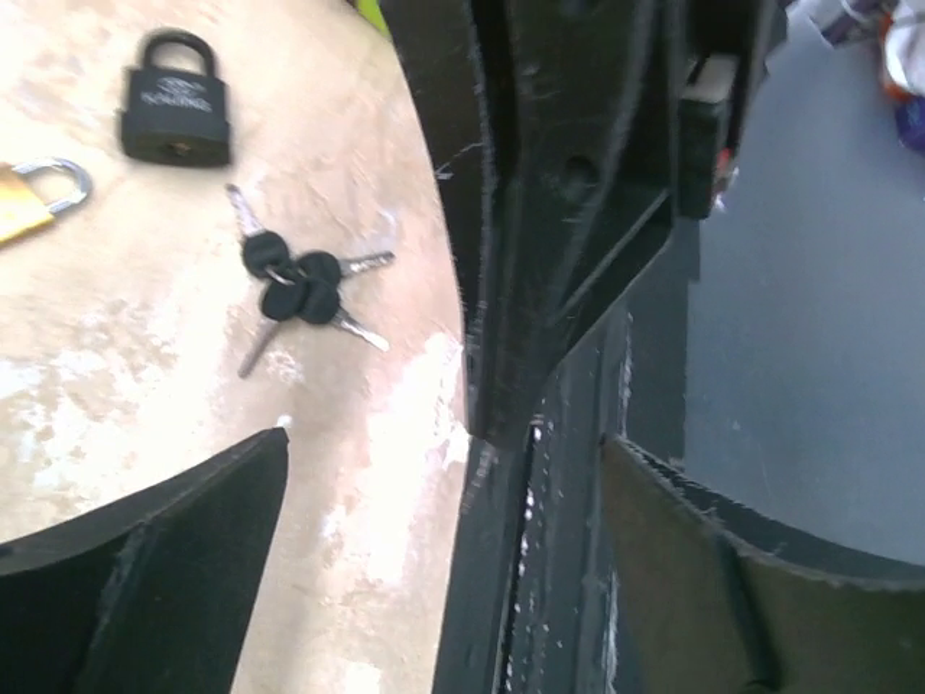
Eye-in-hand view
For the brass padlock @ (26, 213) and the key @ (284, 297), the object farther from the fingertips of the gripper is the brass padlock.
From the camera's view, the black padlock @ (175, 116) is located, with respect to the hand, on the left.
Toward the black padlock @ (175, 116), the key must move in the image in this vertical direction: up.
